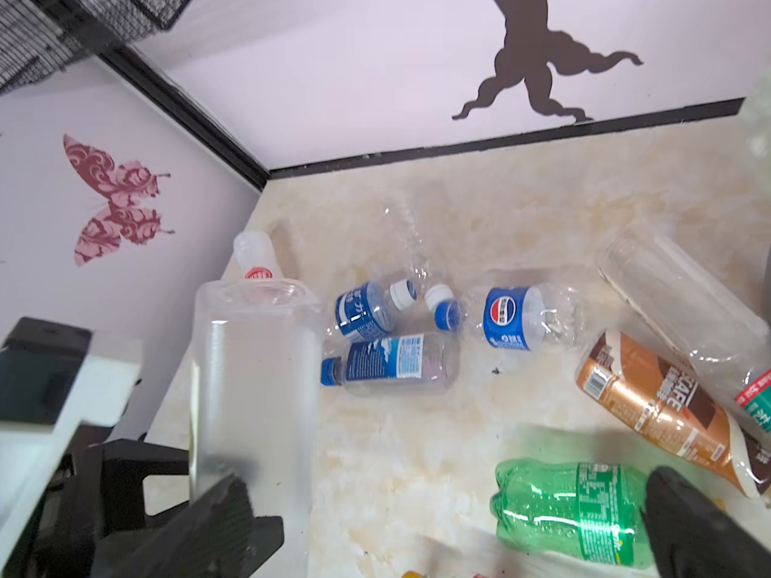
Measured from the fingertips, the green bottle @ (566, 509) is 9.8 in away.
